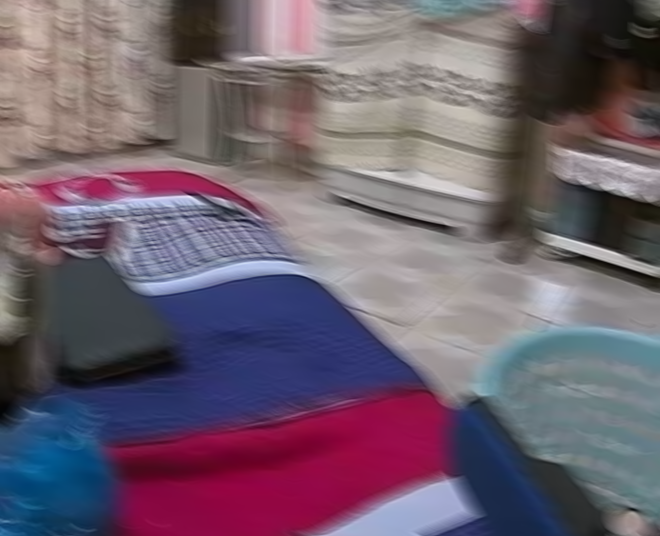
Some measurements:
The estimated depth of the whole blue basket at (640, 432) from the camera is 460mm.
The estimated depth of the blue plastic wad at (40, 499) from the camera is 204mm.
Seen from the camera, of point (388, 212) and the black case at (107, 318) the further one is point (388, 212).
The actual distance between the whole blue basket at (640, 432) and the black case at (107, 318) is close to 456mm.
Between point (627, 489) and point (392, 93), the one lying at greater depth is point (392, 93).
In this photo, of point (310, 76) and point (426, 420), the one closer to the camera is point (426, 420).
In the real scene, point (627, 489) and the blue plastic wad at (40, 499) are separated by 488mm, point to point.
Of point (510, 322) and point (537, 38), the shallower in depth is point (510, 322).
